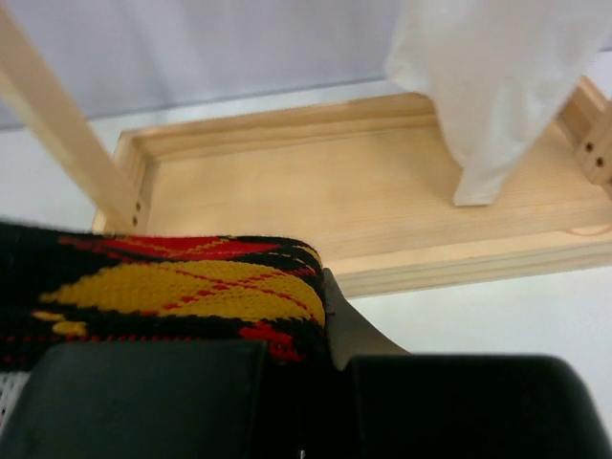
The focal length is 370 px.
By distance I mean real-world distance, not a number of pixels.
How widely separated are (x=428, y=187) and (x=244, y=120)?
0.769 feet

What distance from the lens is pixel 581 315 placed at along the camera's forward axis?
1.085 ft

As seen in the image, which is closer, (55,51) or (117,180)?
(117,180)

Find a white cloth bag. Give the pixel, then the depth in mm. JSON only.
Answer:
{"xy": [488, 86], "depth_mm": 316}

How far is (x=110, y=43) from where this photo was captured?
50.9 centimetres

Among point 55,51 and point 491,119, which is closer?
point 491,119

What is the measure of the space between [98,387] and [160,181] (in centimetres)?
47.5

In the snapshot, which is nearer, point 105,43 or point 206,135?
point 206,135

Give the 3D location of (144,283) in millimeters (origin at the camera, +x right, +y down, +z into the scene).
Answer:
(-30, 10, 68)

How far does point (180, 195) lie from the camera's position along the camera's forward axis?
45.2 cm

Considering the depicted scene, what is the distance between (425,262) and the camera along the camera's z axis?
319 mm

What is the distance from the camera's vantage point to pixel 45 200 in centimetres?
47.5

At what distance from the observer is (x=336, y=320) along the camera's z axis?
9.3 cm

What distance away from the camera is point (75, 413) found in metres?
0.031

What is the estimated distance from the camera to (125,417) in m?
0.031

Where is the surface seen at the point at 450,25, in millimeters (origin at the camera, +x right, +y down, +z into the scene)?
(127, -186, 336)

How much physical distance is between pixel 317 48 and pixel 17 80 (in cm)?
39.0
